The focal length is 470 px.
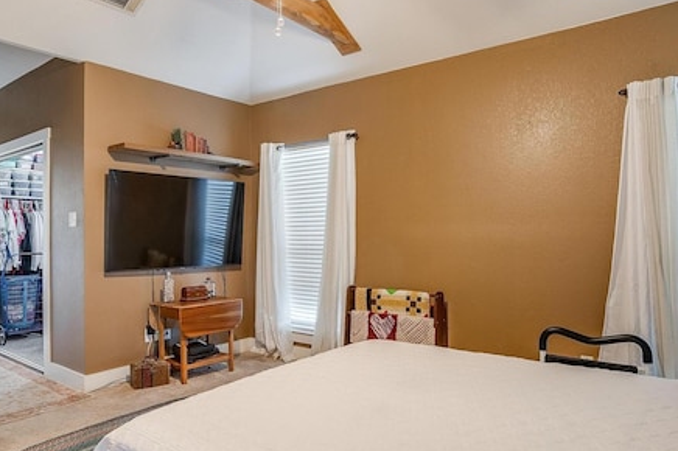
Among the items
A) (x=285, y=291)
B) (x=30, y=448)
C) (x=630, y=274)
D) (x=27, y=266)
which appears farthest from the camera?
(x=27, y=266)

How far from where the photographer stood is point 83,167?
3.56 m

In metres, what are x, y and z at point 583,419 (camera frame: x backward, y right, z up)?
(-1.66, 0.80, -0.65)

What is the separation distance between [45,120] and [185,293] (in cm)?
195

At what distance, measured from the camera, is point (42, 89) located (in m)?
3.94

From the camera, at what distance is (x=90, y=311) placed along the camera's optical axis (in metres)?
3.57

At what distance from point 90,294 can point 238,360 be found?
5.27ft

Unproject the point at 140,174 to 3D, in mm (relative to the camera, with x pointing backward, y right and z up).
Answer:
(-3904, -1703, 432)

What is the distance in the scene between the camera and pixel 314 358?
91.9 inches

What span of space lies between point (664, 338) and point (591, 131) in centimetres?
133

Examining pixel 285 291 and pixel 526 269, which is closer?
pixel 526 269

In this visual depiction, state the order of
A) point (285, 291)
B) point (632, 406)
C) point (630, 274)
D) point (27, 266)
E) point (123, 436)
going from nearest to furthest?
point (123, 436), point (632, 406), point (630, 274), point (285, 291), point (27, 266)

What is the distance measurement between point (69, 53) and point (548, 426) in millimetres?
3806

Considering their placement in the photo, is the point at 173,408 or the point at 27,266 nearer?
the point at 173,408

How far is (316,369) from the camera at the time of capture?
214 cm

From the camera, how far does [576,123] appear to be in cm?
336

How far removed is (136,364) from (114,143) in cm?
184

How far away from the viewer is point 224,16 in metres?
3.84

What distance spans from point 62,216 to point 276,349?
231 cm

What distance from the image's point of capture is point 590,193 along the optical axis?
10.8 ft

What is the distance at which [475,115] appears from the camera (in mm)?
3724

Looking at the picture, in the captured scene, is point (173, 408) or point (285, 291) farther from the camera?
point (285, 291)

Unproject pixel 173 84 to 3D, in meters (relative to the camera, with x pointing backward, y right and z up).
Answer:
(-4.26, -1.53, 1.29)
